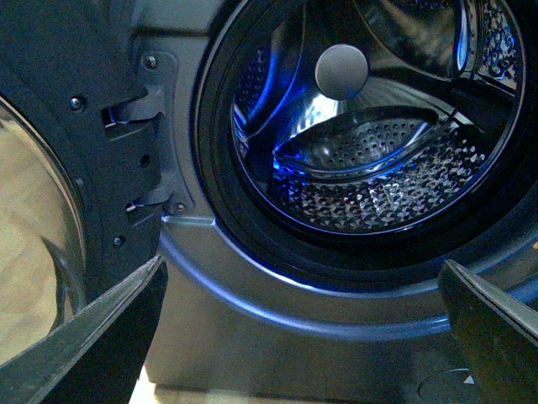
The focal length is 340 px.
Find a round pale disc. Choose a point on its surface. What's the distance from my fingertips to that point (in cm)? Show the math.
Where the fingertips would meet: at (302, 267), depth ≈ 10.2 cm
Round pale disc: at (341, 71), depth ≈ 71.4 cm
Forward = object depth − fingertip depth = 71.4 − 10.2 = 61.2 cm
Right of the fingertips ≈ 14.6 cm
Down from the fingertips ≈ -30.6 cm
Straight-line distance = √(forward² + right² + down²) = √(61.2² + 14.6² + (-30.6)²) = 70.0 cm
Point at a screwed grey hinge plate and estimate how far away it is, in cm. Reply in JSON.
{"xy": [168, 151], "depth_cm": 33.2}
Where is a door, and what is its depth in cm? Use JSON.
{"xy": [50, 193], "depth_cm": 22.5}
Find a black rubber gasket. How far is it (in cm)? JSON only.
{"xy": [217, 168], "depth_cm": 35.0}
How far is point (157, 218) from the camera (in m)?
0.351
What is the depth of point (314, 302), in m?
0.441
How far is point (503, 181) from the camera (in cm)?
40.0
